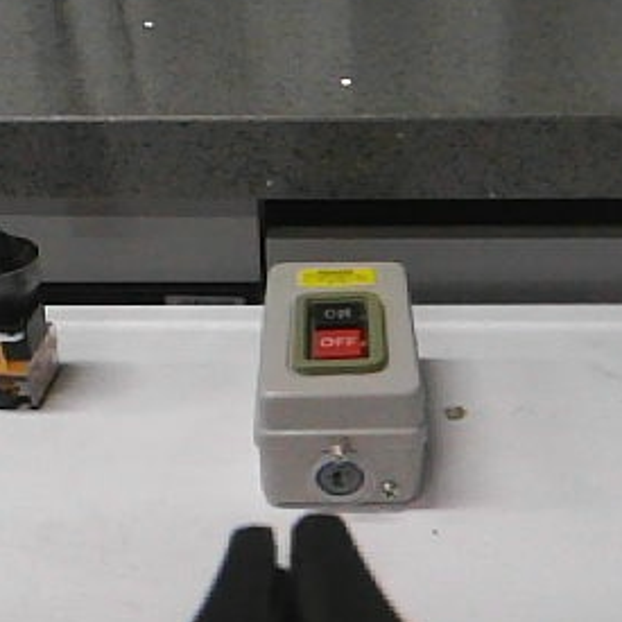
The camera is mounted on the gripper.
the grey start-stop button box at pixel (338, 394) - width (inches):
2
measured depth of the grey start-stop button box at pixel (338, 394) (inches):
15
